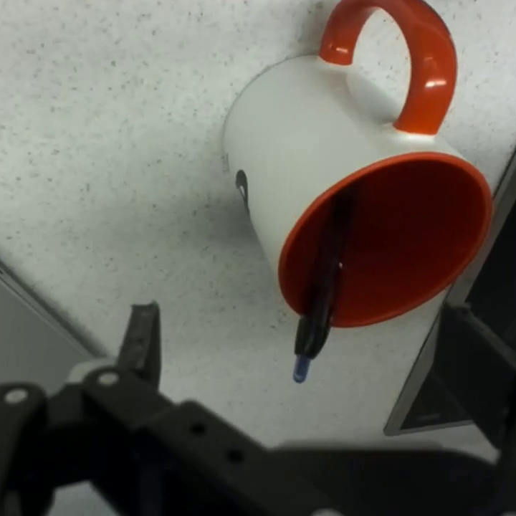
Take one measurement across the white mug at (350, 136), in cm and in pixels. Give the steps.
Physical size ≈ 12.6 cm
Opposite edges: (320, 42), (406, 312)
Size in pixels = √((406 − 320)² + (312 − 42)²) = 283 px
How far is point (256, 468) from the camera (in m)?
0.082
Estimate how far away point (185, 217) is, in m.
0.296
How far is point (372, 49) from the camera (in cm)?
25.1
